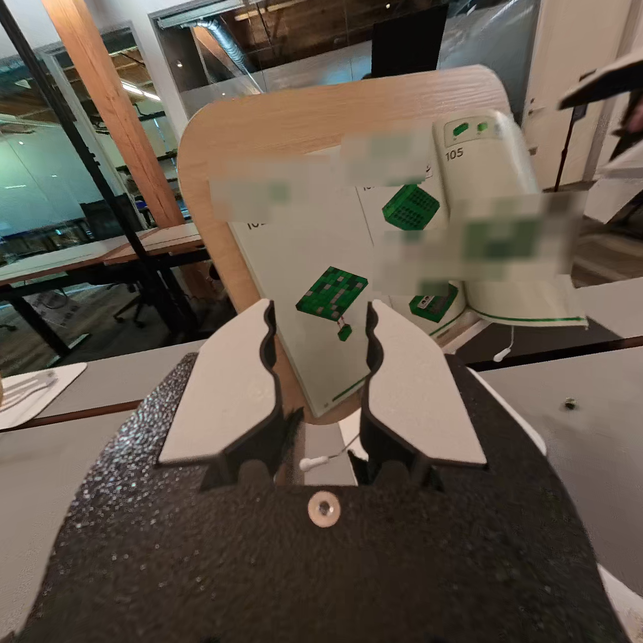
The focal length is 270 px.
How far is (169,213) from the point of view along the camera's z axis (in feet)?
7.459

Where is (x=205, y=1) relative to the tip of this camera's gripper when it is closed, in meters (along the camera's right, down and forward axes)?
(-1.089, -2.994, 2.386)

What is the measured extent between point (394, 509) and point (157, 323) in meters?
2.884

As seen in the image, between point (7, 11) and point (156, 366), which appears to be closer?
point (156, 366)

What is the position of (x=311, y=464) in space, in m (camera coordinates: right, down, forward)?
(-0.012, 0.184, 0.348)

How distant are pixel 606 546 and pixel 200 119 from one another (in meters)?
0.458

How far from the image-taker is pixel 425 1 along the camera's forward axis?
2.668 meters

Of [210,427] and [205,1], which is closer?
[210,427]

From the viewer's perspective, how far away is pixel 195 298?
9.200 ft

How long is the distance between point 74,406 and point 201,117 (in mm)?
567

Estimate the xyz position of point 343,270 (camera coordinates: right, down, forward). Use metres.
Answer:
(0.016, -0.039, 0.205)

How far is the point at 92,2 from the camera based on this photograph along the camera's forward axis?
2.473 metres

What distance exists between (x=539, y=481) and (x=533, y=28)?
454.9cm

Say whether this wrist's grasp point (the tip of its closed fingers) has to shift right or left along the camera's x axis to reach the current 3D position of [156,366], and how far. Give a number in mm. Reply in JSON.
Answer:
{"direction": "left", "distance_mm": 329}

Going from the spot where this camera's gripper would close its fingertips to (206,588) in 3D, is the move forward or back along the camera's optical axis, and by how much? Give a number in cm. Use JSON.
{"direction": "back", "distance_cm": 10.3}

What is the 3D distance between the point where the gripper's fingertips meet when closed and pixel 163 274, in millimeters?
2206

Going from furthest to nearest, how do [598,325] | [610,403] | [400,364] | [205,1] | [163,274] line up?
[205,1], [163,274], [598,325], [610,403], [400,364]

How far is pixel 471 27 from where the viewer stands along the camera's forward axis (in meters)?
2.733

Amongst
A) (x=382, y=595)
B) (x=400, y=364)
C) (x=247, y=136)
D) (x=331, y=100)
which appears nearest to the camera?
(x=382, y=595)

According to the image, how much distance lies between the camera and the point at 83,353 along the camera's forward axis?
90.78 inches

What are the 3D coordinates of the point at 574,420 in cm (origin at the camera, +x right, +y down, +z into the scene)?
(31.4, 12.3, 33.5)

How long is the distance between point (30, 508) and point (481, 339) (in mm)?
690

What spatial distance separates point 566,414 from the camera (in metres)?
0.344

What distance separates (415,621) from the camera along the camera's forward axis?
0.038 metres

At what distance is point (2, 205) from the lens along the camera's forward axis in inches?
134.74

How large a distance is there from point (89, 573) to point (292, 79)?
3967 mm

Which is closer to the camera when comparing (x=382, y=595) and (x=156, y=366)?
(x=382, y=595)
